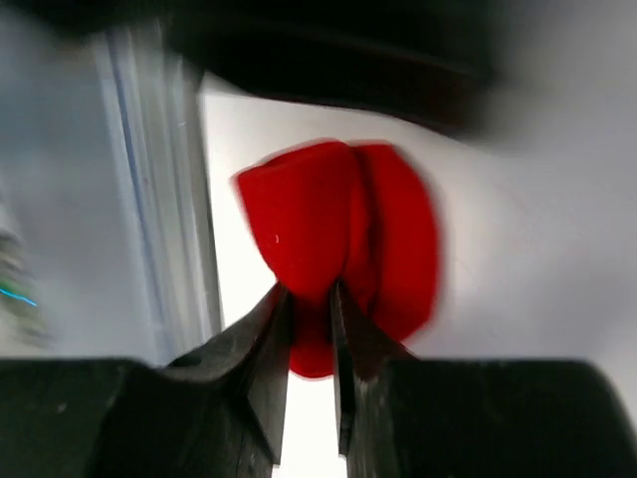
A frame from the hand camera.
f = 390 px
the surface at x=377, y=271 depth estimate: 136 millimeters
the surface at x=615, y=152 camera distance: 95 millimeters
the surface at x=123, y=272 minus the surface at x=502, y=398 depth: 305 millimeters
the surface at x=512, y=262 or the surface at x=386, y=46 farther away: the surface at x=512, y=262
